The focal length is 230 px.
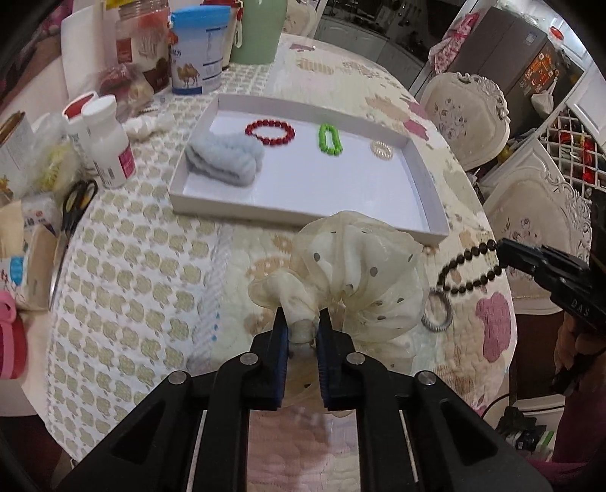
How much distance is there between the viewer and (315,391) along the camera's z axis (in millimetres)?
106

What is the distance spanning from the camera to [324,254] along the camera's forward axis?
10.9 cm

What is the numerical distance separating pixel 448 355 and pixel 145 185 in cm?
41.9

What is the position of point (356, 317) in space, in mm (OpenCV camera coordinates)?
(27, 32, 114)

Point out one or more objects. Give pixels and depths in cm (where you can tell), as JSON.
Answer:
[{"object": "grey coil hair tie", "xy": [438, 312]}, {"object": "quilted desk", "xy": [125, 273], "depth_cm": 17.6}]

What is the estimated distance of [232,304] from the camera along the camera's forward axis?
0.645ft

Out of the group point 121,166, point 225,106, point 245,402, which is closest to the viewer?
point 245,402

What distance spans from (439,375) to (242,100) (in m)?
0.463

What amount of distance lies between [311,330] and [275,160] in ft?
0.774

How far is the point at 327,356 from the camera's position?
0.080 metres

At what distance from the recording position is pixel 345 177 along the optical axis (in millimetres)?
296

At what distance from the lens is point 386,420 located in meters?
0.047

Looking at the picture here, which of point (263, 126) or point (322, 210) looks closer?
point (322, 210)

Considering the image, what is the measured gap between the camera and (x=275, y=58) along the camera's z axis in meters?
0.452

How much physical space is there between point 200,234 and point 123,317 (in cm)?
11.3

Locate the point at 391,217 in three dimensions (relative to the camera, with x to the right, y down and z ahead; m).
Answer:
(0.116, -0.048, 0.288)

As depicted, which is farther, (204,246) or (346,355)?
(204,246)

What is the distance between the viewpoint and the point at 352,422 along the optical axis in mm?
175
